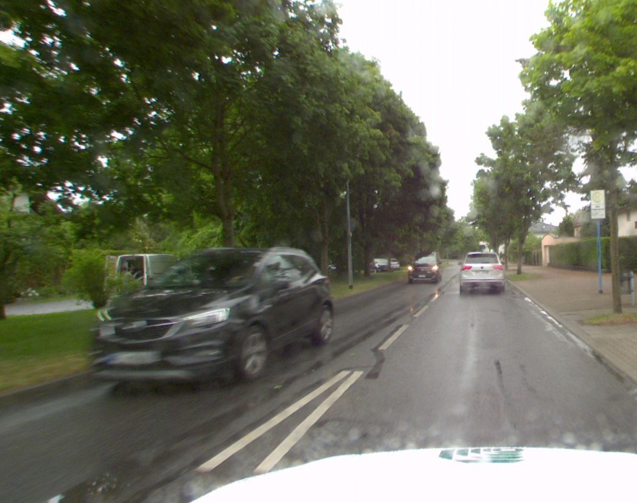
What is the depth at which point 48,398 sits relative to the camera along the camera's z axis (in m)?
6.86

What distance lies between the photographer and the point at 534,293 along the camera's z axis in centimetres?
1742

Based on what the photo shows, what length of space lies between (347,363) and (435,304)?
8553 mm

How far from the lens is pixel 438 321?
441 inches

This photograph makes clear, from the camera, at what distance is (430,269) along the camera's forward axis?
29029 millimetres

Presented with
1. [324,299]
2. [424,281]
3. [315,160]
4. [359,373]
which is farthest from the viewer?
[424,281]

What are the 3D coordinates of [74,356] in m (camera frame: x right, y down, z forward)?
(-3.34, 1.51, 8.99)

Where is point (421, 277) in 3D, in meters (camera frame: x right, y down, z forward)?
(5.84, 1.50, 29.13)

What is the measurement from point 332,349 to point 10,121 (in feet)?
29.6

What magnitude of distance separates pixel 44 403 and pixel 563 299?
12.6 meters

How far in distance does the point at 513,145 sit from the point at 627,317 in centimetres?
2716

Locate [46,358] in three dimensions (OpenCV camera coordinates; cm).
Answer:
(-370, 154, 905)

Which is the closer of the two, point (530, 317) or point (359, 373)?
point (359, 373)

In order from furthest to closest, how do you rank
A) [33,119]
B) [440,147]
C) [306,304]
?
[440,147], [33,119], [306,304]

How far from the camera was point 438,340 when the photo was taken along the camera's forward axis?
28.6ft

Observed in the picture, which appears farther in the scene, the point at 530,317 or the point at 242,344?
the point at 530,317

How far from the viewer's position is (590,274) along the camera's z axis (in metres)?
24.8

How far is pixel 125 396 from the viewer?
6.71m

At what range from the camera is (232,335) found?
22.9 ft

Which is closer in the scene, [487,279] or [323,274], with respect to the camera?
[323,274]

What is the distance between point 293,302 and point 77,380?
267 cm

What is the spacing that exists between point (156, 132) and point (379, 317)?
22.9 feet

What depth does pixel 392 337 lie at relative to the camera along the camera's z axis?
367 inches
